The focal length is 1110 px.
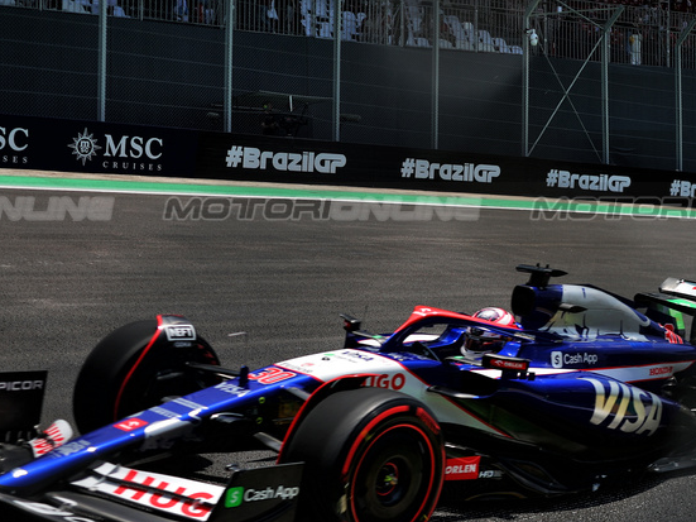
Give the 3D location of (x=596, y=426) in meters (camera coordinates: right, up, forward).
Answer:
(1.20, -0.80, 5.27)

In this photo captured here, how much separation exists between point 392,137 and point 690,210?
6.07 metres

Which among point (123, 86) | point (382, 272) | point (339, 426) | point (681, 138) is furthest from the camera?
point (681, 138)

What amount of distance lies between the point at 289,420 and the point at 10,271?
17.0ft

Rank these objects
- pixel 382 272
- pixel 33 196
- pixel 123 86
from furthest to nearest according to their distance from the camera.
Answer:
1. pixel 123 86
2. pixel 33 196
3. pixel 382 272

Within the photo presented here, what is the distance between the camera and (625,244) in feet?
48.9

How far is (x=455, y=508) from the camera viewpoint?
16.2ft

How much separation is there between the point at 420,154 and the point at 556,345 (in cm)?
1383

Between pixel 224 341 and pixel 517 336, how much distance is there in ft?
8.47

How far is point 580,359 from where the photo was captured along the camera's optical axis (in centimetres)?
547

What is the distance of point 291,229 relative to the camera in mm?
12985

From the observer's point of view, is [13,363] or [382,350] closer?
[382,350]

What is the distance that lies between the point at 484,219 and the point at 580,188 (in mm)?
4832

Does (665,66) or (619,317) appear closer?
(619,317)

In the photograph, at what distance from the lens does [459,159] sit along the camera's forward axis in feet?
63.7

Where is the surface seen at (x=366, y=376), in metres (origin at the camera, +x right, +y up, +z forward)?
(0.09, -0.48, 4.68)

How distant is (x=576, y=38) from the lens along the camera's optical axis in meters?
22.1

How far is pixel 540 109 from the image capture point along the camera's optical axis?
2164cm

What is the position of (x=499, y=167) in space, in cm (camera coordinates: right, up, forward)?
(273, 169, 1977)

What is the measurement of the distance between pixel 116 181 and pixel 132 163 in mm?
831

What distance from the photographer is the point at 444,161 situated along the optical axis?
19333 mm

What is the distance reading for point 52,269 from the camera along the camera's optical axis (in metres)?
9.46

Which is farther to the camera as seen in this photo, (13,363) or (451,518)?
(13,363)
